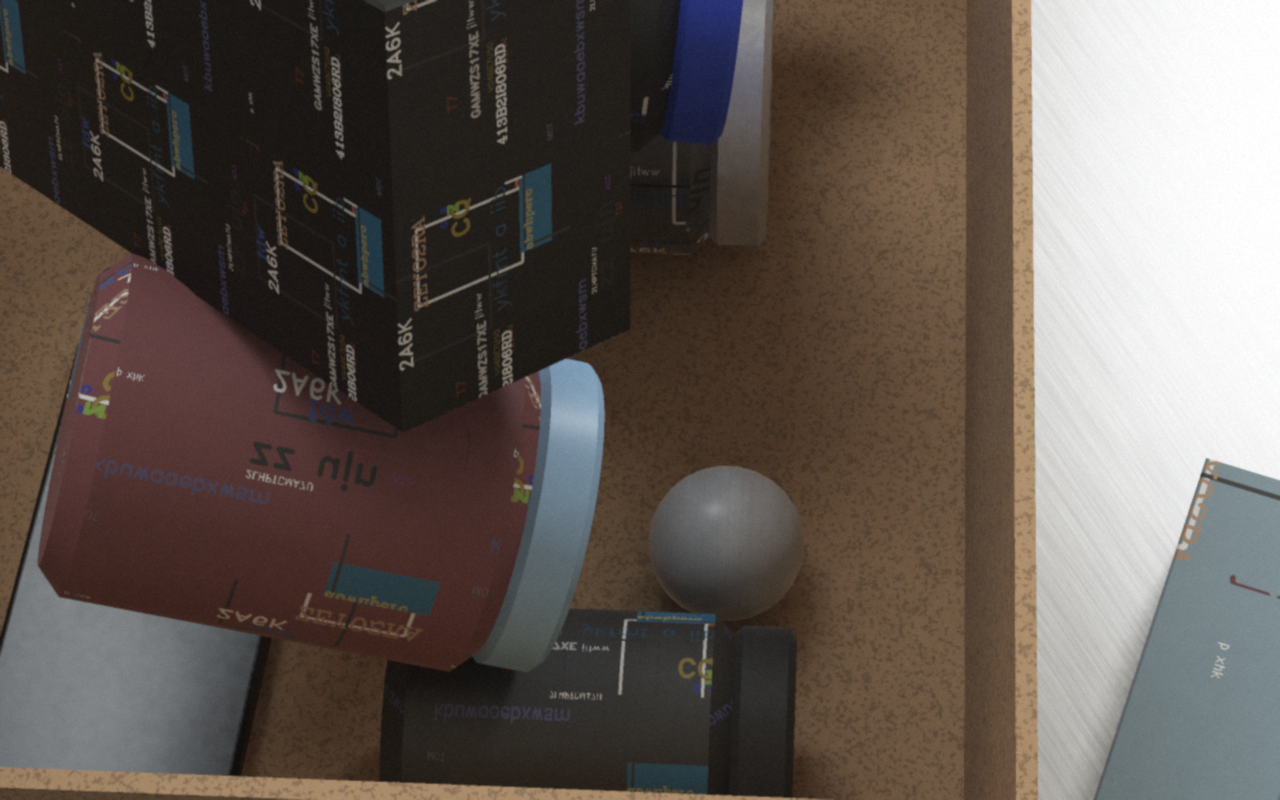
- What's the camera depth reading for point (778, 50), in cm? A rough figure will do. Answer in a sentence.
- The estimated depth of point (778, 50) from the camera is 97 centimeters.
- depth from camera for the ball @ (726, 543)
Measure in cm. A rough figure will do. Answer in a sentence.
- The ball @ (726, 543) has a depth from the camera of 85 centimeters.
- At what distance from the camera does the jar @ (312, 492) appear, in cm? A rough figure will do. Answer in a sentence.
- As far as I can tell, the jar @ (312, 492) is 74 centimeters from the camera.
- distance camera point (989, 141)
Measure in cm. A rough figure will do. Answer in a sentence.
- The z-distance from the camera to point (989, 141) is 84 centimeters.
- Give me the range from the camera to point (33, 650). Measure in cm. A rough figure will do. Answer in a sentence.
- Looking through the camera, point (33, 650) is about 87 centimeters away.
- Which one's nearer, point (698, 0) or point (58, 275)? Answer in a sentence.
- Of point (698, 0) and point (58, 275), the shallower in depth is point (698, 0).
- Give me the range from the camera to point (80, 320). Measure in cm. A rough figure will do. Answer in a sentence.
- As far as I can tell, point (80, 320) is 93 centimeters from the camera.
